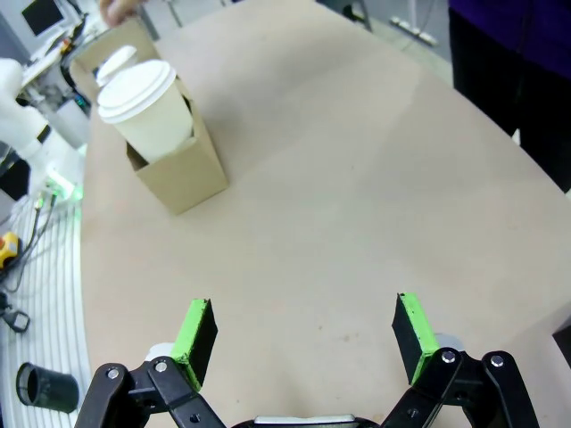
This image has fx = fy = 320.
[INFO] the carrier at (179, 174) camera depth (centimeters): 36
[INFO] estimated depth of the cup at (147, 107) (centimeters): 27
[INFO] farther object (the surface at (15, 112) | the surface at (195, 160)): surface at (15, 112)
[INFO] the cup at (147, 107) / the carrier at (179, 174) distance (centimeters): 10
